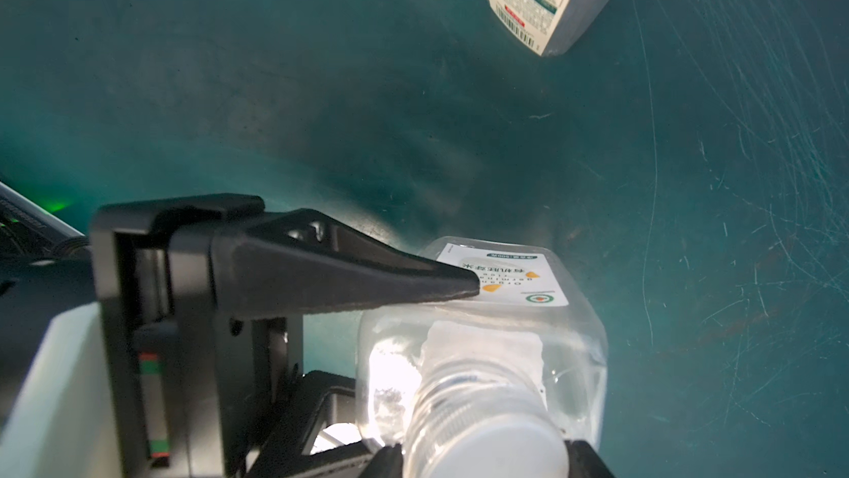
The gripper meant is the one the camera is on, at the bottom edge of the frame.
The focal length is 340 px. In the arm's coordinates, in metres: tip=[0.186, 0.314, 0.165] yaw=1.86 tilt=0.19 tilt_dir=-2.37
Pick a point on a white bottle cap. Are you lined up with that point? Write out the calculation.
White bottle cap: pixel (483, 452)
Going straight down, the gripper lands at: (478, 465)
Error right in the picture ≈ 0.003 m
Error up in the picture ≈ 0.016 m
Picture right, in the arm's axes = (cos(yaw), sin(yaw)) = (cos(1.86), sin(1.86)) = (-0.285, 0.958)
Picture up, in the arm's axes = (-sin(yaw), cos(yaw)) = (-0.958, -0.285)
Move = error right · picture right + error up · picture up = 0.003 · (-0.285, 0.958) + 0.016 · (-0.958, -0.285) = (-0.016, -0.002) m
Goal = tip + move = (0.186, 0.314) + (-0.016, -0.002) = (0.170, 0.312) m
Length of the move = √((-0.016)² + (-0.002)²) = 0.016 m
Lined up (within 0.02 m)? 0.016 < 0.02, so yes
